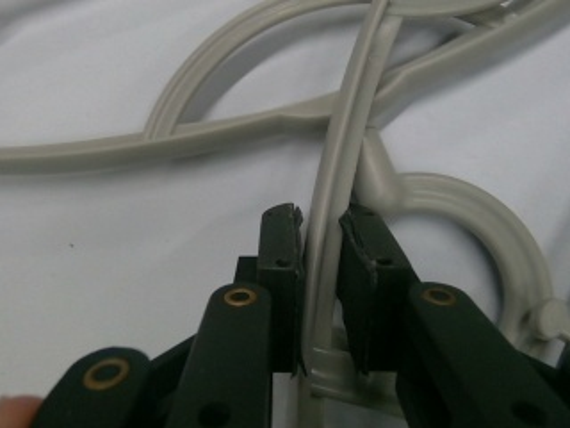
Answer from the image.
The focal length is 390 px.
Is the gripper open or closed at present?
The gripper is closed around part of an object.
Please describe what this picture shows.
The picture shows the dark jaws of a gripper holding a beige-grey, plastic-looking item with straight and curved sections above a plain white surface.
Depth of the surface at column 503, row 61 from the viewer?
About 0.128 m.
Next, the distance between the spot at column 471, row 214 and the surface at column 307, row 314.
Just about 0.055 m.
So how far away from us is the surface at column 234, row 348 in this picture?
Close to 0.058 m.
What is the distance between the camera and the spot at column 471, row 214?
0.108 m, roughly.
